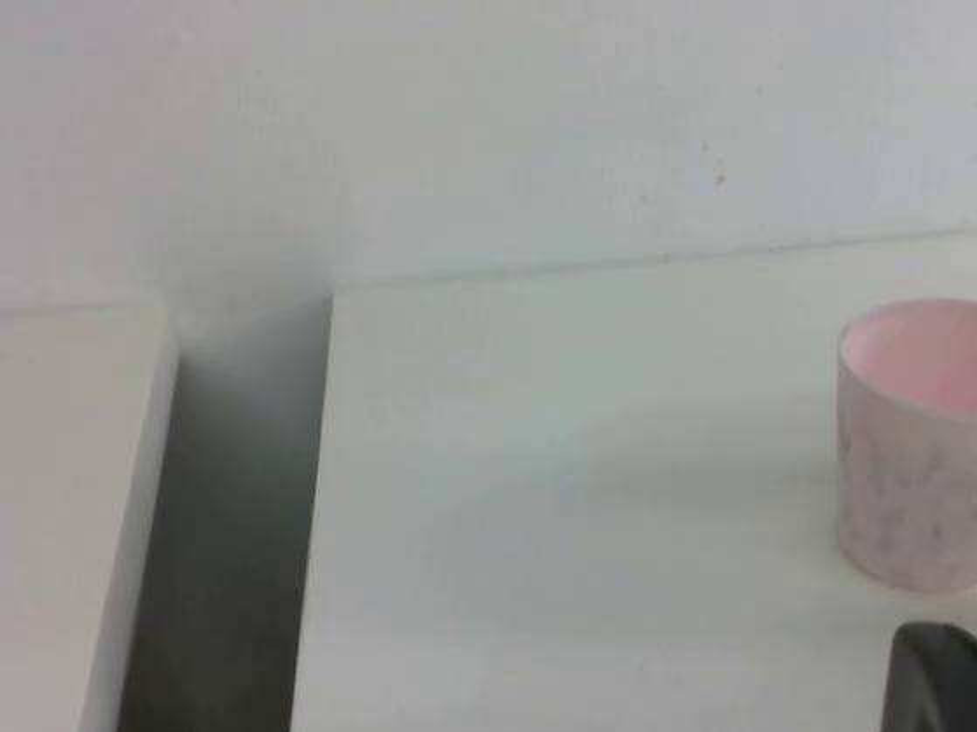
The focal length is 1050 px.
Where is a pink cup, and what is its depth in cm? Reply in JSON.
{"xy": [956, 441], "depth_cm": 31.6}
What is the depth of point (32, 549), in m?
0.420
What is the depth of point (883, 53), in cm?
55.8
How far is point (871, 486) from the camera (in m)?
0.346
